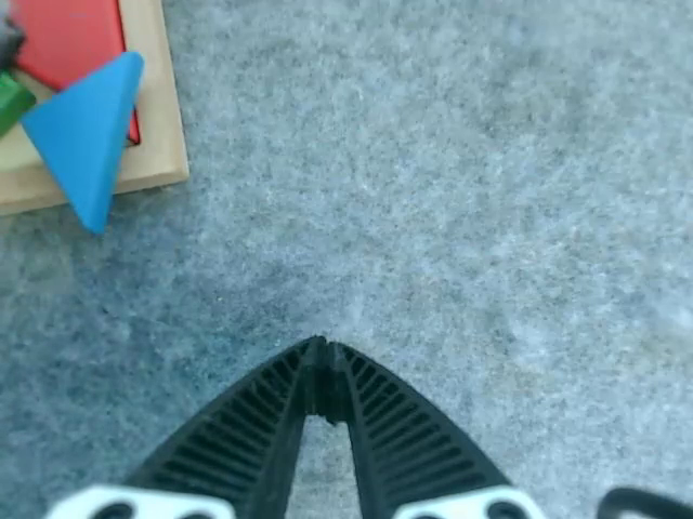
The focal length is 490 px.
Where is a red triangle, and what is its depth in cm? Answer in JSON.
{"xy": [73, 35], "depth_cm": 13.6}
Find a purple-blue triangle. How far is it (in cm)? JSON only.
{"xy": [78, 129], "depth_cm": 12.3}
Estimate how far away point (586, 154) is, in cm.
14.7
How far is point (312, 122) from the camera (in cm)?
14.6
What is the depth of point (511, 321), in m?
0.14
